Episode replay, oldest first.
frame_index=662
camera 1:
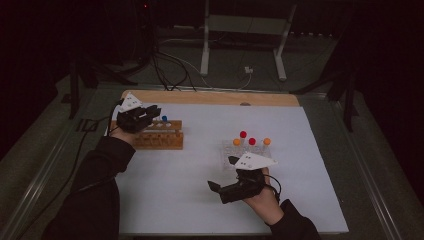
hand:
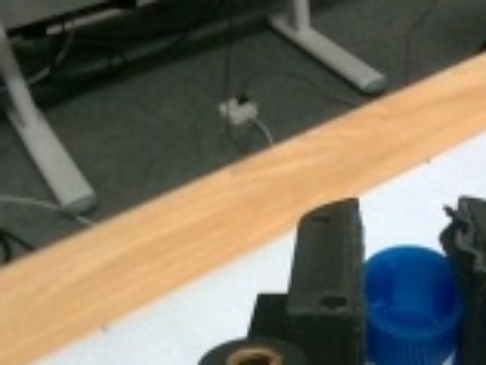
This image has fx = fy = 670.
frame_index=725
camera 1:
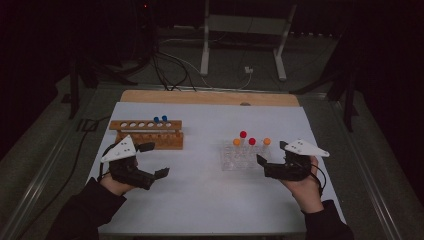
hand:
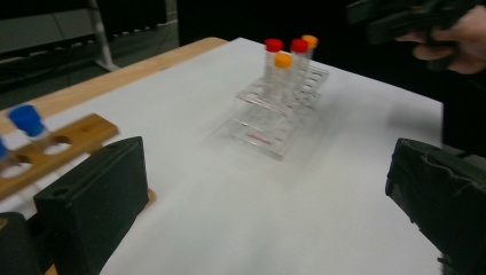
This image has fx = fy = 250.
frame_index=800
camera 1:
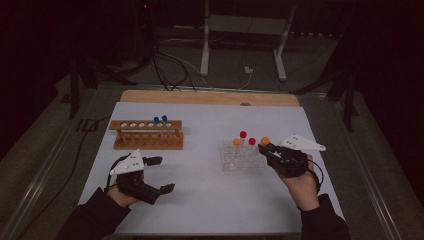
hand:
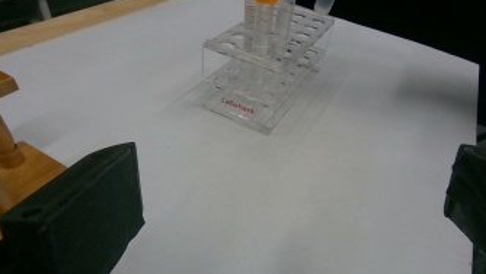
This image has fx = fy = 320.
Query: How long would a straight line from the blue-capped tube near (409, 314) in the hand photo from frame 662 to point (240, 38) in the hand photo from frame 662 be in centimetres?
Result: The direct distance between the blue-capped tube near (409, 314) in the hand photo from frame 662 and point (240, 38) in the hand photo from frame 662 works out to 189.6 cm.
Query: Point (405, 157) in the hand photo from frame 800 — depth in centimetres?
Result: The estimated depth of point (405, 157) in the hand photo from frame 800 from the camera is 30.3 cm.
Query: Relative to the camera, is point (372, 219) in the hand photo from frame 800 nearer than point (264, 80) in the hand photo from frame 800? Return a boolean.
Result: true
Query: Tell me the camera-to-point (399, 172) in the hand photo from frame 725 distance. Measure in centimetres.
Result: The distance between the lens and point (399, 172) in the hand photo from frame 725 is 8.1 cm.
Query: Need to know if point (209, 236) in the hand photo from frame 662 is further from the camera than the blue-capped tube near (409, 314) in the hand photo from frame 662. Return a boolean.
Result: true
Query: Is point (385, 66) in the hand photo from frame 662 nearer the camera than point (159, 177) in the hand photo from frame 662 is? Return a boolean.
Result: false
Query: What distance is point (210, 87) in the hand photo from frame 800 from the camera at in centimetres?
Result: From the lens, point (210, 87) in the hand photo from frame 800 is about 36.3 cm away.
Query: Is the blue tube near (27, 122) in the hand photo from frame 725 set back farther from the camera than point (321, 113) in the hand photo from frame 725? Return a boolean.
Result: false
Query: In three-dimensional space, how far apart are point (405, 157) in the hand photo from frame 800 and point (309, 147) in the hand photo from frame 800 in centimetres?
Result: The distance of point (405, 157) in the hand photo from frame 800 from point (309, 147) in the hand photo from frame 800 is about 9.7 cm.
